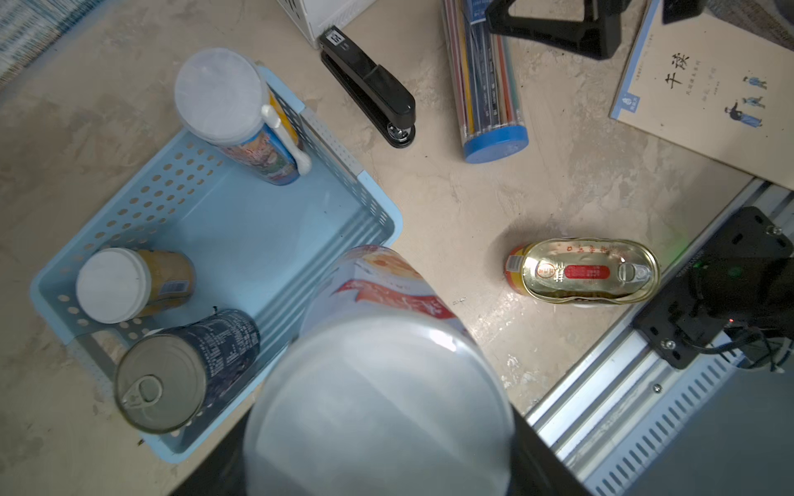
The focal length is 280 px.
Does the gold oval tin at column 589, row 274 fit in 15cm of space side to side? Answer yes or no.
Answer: yes
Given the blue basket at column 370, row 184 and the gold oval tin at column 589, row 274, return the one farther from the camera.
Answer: the gold oval tin
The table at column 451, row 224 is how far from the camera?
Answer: 33.5cm
